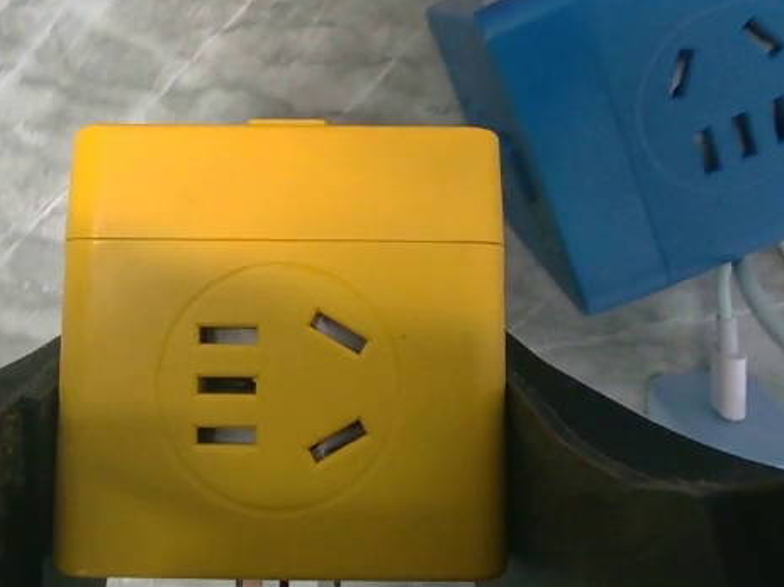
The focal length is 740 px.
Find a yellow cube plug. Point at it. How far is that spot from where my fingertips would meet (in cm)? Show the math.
Where the fingertips would meet: pixel (295, 315), depth ≈ 14.9 cm
Yellow cube plug: pixel (282, 345), depth ≈ 10.0 cm
Forward = object depth - fingertip depth = 10.0 - 14.9 = -4.9 cm
Right of the fingertips ≈ 0.0 cm
Down from the fingertips ≈ -0.2 cm
Total distance = √(forward² + right² + down²) = √((-4.9)² + 0.0² + (-0.2)²) = 4.9 cm
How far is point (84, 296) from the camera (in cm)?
10.0
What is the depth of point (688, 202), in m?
0.12
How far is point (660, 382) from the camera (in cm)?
19.9
